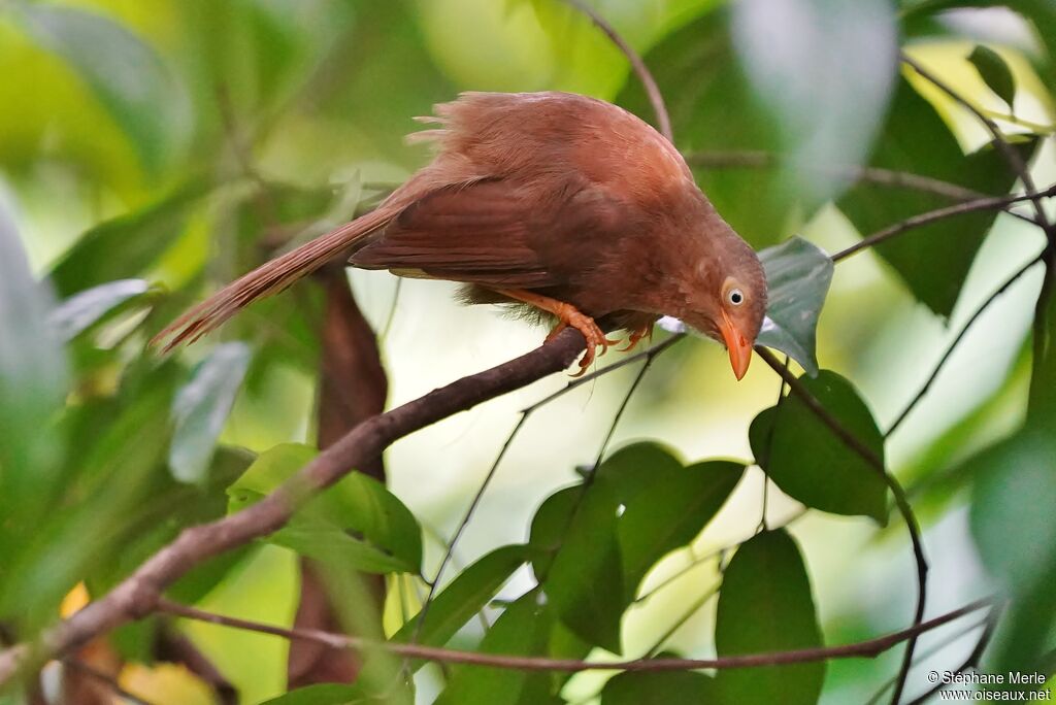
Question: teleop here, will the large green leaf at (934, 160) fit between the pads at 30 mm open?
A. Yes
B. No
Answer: B. No

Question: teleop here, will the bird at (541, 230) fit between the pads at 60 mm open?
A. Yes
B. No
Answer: B. No

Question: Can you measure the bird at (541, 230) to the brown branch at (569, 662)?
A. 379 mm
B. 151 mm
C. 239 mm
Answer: B. 151 mm

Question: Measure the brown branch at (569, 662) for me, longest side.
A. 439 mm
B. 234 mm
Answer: B. 234 mm

